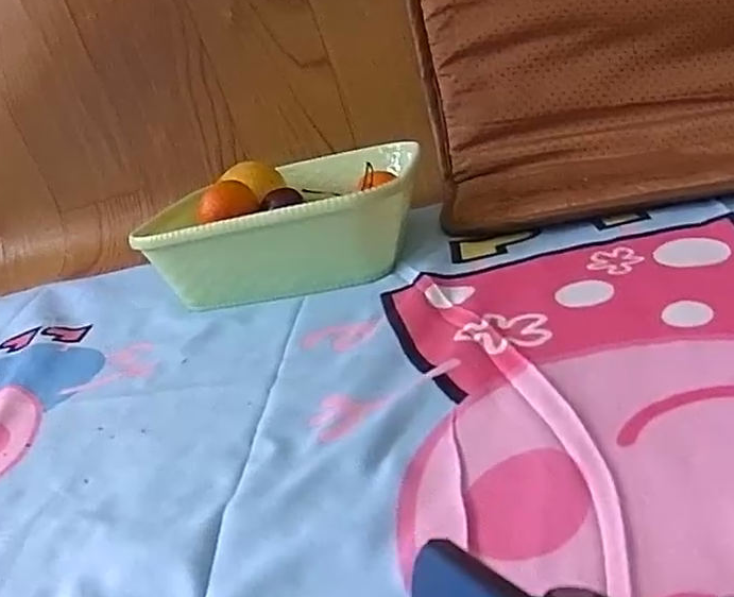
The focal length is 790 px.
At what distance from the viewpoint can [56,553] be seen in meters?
0.266

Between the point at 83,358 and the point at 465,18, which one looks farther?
the point at 465,18

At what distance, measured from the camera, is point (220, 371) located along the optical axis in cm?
38.3

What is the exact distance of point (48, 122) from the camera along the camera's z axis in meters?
0.621

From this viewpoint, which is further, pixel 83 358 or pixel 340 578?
pixel 83 358

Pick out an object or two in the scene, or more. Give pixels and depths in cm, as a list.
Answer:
- pale green bowl [288,255]: 44.3 cm

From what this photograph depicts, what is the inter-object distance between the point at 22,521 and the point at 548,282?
269 mm

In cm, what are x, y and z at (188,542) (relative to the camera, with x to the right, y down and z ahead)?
(-6.0, 8.4, 25.9)

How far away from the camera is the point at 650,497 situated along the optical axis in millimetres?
230

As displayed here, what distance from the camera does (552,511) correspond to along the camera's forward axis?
0.236 metres

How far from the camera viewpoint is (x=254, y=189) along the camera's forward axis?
53.0 centimetres

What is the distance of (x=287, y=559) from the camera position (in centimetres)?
24.2

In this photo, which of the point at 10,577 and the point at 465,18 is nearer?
the point at 10,577

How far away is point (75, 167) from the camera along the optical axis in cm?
64.1

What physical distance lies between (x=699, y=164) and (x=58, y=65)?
0.492 metres

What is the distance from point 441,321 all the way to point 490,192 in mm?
189

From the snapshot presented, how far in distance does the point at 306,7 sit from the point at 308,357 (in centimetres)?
32.1

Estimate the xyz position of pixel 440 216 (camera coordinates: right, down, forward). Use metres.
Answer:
(0.050, -0.055, 0.533)
